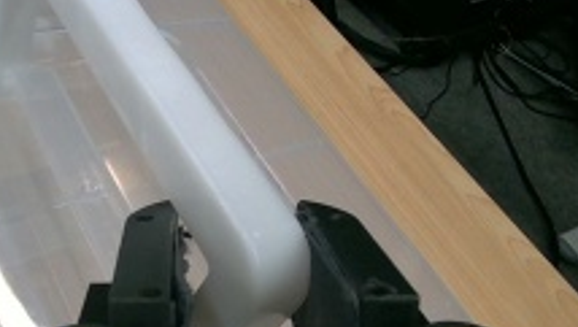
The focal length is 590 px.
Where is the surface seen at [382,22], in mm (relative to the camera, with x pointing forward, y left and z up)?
(1751, -251, 391)

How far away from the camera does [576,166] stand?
5.445 feet

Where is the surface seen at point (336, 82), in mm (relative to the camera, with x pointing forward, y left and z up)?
(514, -37, 67)

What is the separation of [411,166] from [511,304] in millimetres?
123

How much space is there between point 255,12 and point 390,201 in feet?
0.718

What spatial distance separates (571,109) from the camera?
1802mm

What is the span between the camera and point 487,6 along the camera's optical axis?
5.678 ft

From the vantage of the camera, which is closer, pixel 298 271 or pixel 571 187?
pixel 298 271

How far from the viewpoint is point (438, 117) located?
1.623 m

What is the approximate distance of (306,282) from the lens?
0.309 feet

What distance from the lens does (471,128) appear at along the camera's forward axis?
1.631 meters

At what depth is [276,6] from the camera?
1.835ft

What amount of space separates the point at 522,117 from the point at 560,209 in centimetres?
30.8

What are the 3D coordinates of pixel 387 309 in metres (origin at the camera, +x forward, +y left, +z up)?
(0.076, -0.012, -0.018)

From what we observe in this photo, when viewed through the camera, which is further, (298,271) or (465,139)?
(465,139)

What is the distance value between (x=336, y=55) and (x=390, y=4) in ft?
4.130

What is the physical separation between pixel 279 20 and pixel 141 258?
1.599 ft

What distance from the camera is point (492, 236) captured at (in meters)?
0.455

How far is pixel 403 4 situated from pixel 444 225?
1354 mm

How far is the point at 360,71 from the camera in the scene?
0.533 meters
